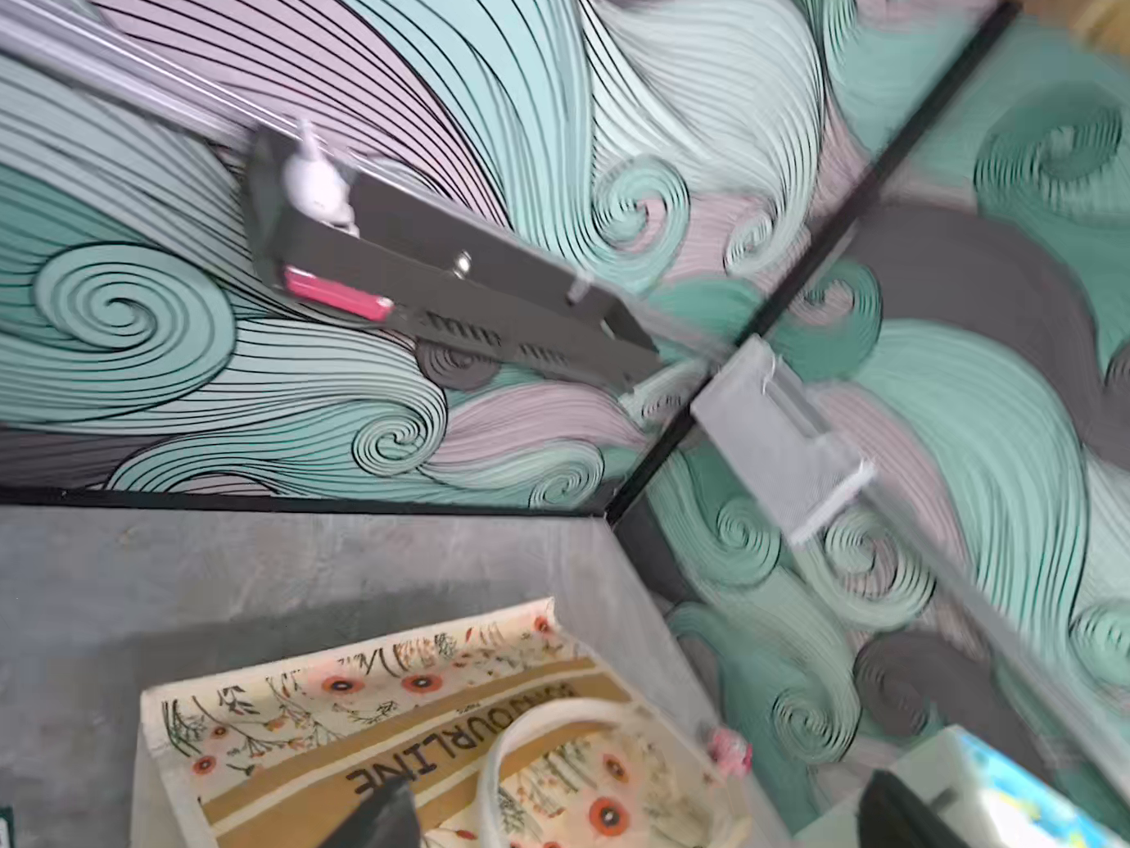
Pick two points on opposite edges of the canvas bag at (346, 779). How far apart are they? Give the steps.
True size: about 41.4 cm
Edges: (135, 779), (724, 779)
Size in the image = 724 - 135 = 589 px
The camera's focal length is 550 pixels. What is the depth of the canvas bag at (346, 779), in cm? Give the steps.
Depth = focal length * true size / size in the image = 550 * 41.4 / 589 = 38.7 cm
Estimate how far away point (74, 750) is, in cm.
41.3
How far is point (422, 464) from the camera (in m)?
0.781
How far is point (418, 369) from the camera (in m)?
0.678
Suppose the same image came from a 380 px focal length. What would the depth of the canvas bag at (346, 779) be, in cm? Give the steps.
Depth = focal length * true size / size in the image = 380 * 41.4 / 589 = 26.7 cm
